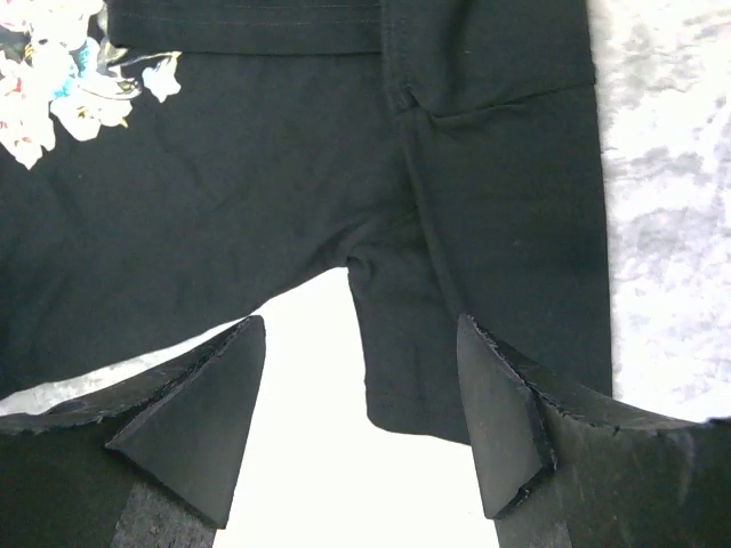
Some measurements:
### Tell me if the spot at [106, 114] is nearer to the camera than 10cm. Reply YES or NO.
NO

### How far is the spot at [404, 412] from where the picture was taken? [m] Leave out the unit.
0.26

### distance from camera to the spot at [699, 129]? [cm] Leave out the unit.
20

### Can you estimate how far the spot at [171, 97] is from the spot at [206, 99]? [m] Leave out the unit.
0.02

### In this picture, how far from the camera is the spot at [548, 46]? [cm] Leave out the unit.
20

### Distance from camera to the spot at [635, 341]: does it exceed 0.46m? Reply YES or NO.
NO

